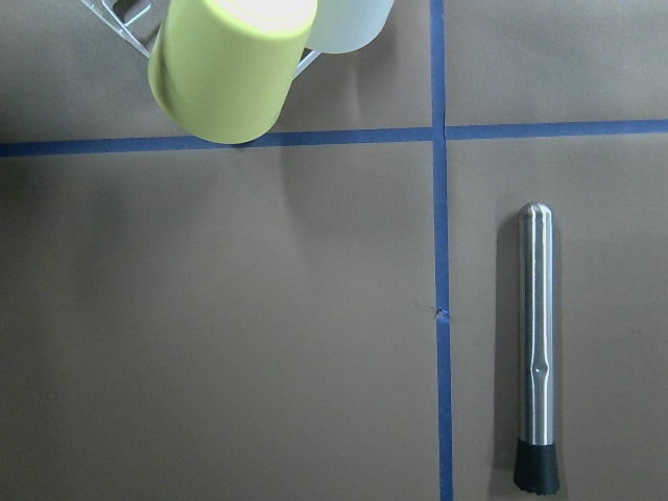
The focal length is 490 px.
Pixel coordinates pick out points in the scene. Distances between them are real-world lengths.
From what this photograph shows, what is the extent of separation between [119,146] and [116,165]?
0.55 inches

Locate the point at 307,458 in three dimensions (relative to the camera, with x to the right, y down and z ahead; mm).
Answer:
(-21, 157, 371)

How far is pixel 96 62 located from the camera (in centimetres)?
35.3

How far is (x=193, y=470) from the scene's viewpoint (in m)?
0.372

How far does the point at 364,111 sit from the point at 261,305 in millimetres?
163

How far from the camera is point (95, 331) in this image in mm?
366

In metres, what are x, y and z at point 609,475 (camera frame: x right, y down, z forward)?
(0.211, 0.171, 0.371)

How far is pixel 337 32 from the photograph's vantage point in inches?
9.90

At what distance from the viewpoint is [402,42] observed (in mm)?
352

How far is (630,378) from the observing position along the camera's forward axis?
1.202ft

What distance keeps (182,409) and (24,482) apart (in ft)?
0.452

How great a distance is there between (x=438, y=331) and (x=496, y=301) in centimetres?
4.8

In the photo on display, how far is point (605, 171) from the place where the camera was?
0.357 metres

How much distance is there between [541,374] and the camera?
347 mm

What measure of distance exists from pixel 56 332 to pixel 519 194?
1.184 feet

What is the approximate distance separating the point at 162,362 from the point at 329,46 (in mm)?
255

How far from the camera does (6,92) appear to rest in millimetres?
355

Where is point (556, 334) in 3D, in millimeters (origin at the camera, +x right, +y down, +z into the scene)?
(167, 61, 365)
